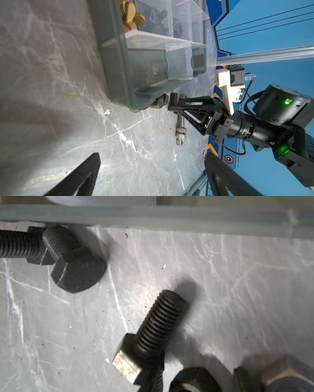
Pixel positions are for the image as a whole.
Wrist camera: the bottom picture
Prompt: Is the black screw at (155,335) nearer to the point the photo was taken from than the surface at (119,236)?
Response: Yes.

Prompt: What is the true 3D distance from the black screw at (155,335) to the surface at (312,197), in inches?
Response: Around 3.5 in.

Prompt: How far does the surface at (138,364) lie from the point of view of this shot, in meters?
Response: Around 0.101 m.

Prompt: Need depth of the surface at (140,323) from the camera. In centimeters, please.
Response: Around 12.5 cm.

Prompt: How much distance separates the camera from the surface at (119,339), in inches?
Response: Around 5.3 in.

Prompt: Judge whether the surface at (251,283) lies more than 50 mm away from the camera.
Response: Yes.

